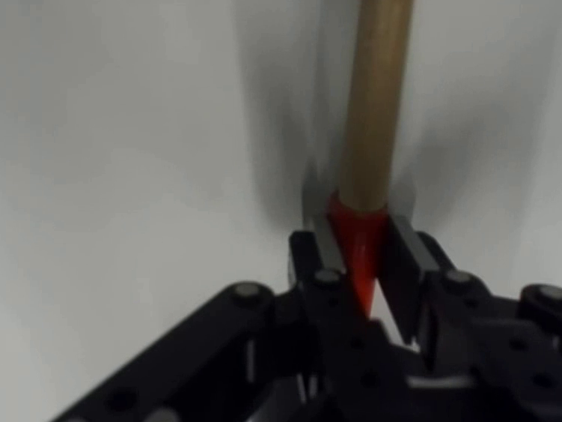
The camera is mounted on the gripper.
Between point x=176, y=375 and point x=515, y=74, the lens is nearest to point x=176, y=375.
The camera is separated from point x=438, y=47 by 15 centimeters.
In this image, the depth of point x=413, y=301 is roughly 14 centimeters.
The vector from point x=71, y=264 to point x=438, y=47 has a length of 14 centimeters.
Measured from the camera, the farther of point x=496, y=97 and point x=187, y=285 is point x=187, y=285.
